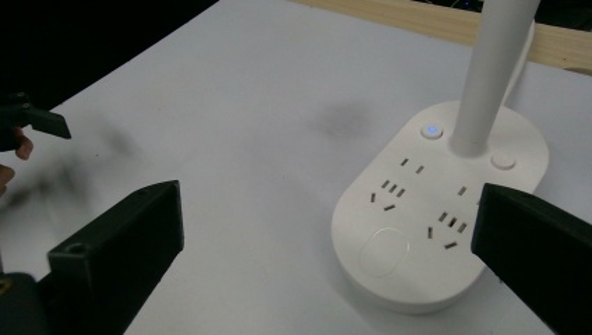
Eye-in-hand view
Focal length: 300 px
- Please tell me the depth of pixel x=307, y=109 as seen from the camera. Give it in m.
- 0.329 metres
- Please estimate how far pixel x=307, y=109 lies from pixel x=483, y=314. Give it in m.
- 0.234 metres
- Which one is closer to the lens, pixel x=289, y=88 or pixel x=150, y=272, in this image?
- pixel x=150, y=272
- depth of pixel x=360, y=293
Give it in m.
- 0.207 metres
